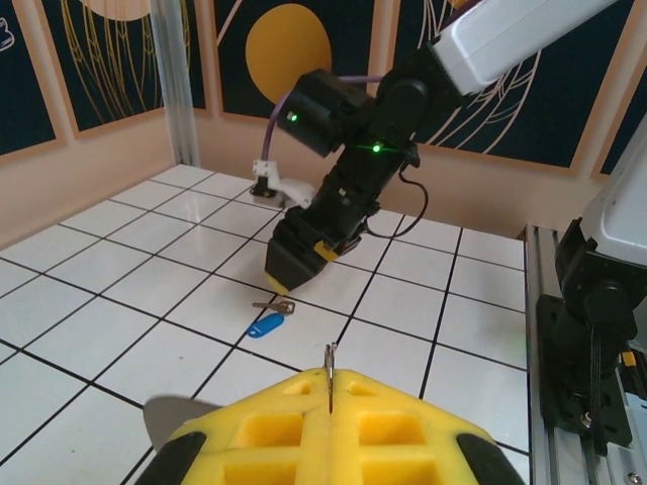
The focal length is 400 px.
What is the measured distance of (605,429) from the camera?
1.171 ft

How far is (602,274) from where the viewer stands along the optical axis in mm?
350

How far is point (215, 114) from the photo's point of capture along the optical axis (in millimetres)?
850

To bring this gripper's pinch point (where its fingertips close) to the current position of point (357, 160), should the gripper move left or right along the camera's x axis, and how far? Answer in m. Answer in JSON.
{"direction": "right", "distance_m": 0.032}

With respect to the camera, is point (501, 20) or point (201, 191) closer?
point (501, 20)

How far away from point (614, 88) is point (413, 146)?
40.8 cm

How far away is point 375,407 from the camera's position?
7.2 cm

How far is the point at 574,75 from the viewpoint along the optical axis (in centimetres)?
57.3

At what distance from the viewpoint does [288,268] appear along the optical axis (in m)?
0.409

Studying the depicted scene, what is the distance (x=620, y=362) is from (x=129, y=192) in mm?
786

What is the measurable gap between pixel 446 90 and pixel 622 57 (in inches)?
16.01

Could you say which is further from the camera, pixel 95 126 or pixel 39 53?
pixel 95 126

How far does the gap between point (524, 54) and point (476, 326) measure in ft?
0.996

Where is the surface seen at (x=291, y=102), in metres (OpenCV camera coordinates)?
(-0.028, -0.133, 0.374)

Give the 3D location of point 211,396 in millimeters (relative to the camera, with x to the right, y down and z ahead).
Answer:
(-105, 145, 381)

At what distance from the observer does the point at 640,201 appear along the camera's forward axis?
32.1 centimetres

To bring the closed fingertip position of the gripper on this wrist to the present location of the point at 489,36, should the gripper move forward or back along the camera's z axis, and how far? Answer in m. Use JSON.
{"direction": "forward", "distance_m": 0.202}

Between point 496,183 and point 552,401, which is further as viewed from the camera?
point 496,183

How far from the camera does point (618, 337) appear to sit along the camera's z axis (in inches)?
14.29

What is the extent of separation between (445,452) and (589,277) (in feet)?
1.217

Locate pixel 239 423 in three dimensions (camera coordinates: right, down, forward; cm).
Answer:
(-1.4, 3.1, 6.8)

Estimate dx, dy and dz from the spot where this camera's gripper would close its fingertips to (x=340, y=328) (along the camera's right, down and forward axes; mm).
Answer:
(20, 64, 372)

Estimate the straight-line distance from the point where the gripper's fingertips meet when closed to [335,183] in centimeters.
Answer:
31.8

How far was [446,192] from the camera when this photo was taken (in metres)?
0.733

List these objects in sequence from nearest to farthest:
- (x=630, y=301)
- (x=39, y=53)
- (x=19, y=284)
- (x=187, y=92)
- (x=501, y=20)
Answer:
(x=501, y=20)
(x=630, y=301)
(x=19, y=284)
(x=39, y=53)
(x=187, y=92)

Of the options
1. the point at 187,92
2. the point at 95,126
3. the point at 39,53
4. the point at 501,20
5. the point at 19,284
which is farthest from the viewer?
the point at 187,92

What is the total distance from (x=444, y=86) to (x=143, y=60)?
0.671 meters
